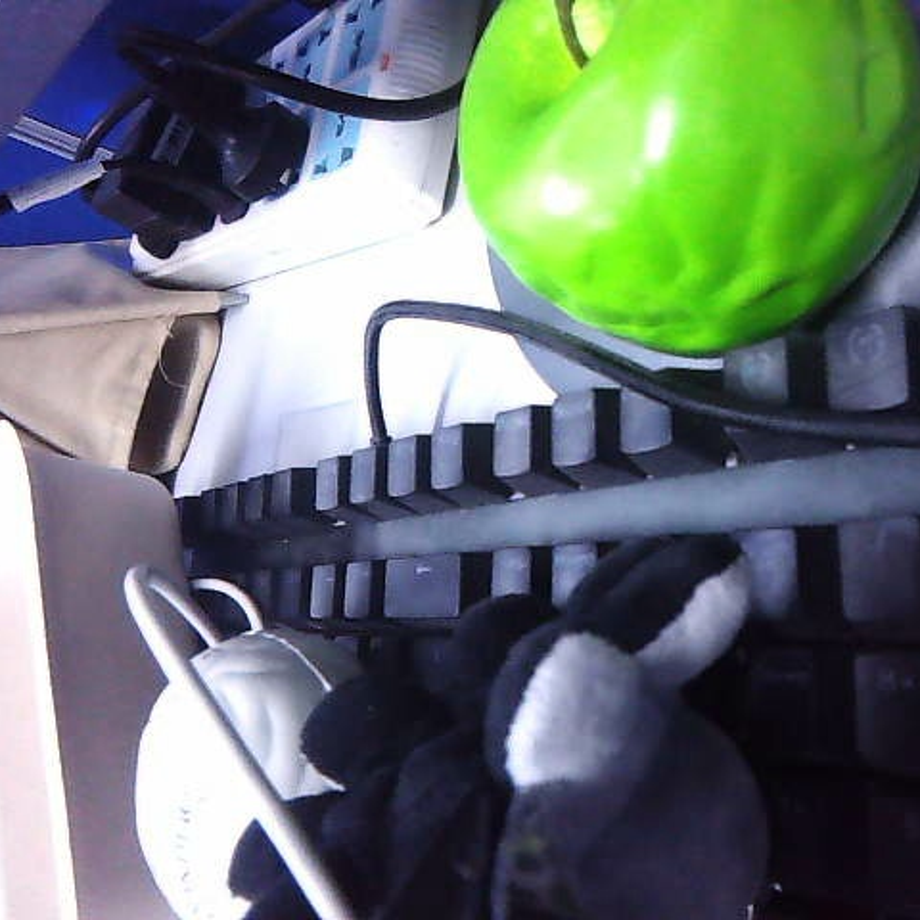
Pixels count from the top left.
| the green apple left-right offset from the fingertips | 2.3 cm to the right |
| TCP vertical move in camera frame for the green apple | Up |
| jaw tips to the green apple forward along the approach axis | 6.6 cm |
